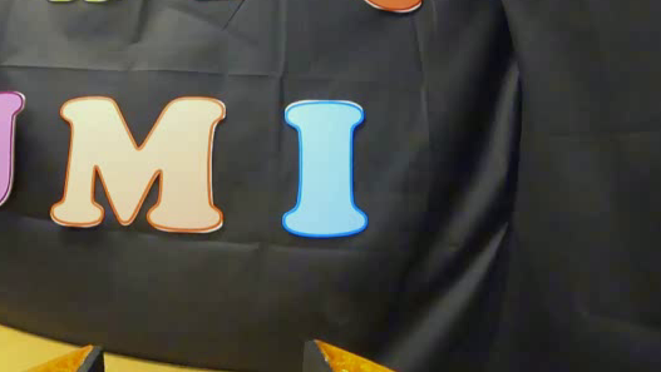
Which object has the greater depth, the surface at (178,343) or the surface at (418,10)?
surface at (418,10)
Find the real distance, not the image one, between the surface at (230,155) and the surface at (178,343). Measure in centimetres.
47.3
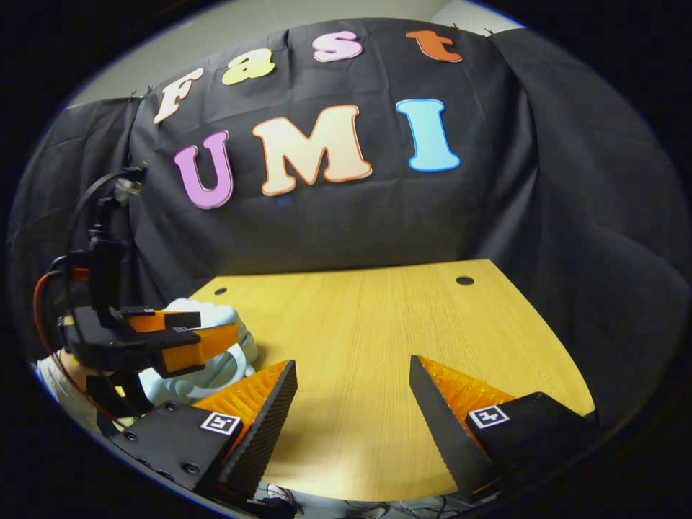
Which object has the greater depth, the surface at (277,359) or the surface at (154,285)?
surface at (154,285)
Find the real distance, not the image one, between the surface at (388,337) and the surface at (277,359). Measure in centimetres.
25.4
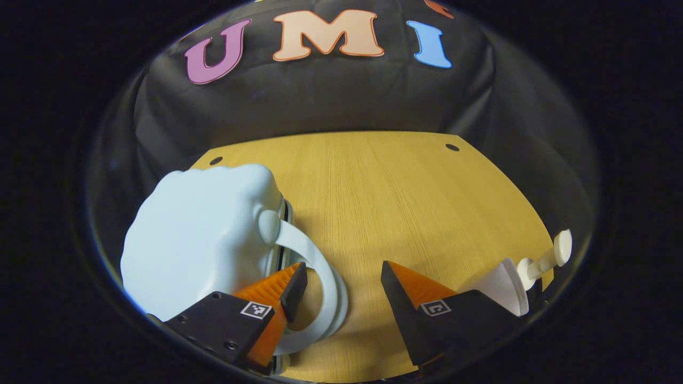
Which object has the greater depth, the surface at (227,158) or the surface at (393,239)?
surface at (227,158)
Find the real distance, not the image one, between the surface at (227,158) and the surface at (434,302). Measure in centimetres.
65.5
